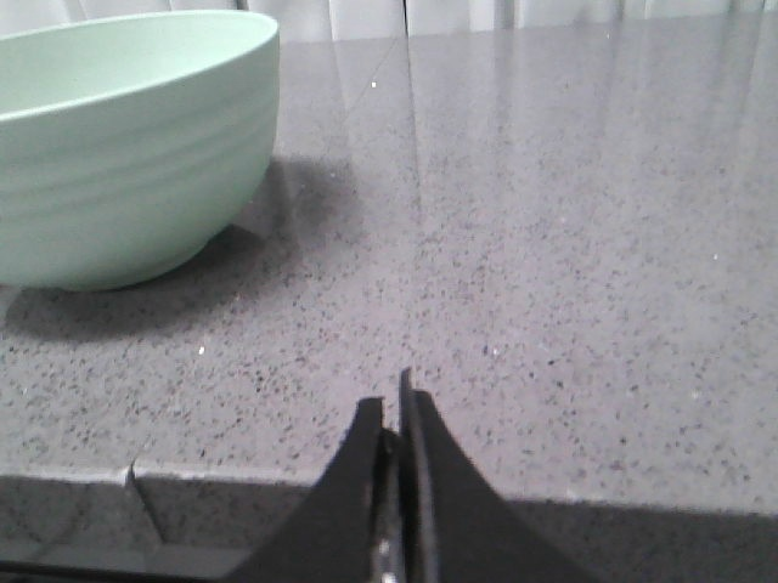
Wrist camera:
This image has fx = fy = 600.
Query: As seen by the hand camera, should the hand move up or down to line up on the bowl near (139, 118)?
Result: up
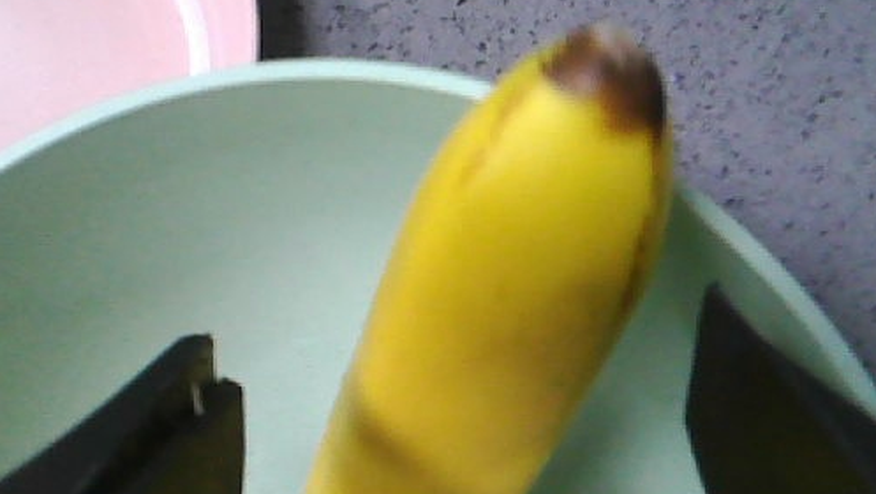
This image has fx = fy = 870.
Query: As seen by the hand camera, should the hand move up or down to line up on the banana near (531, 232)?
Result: up
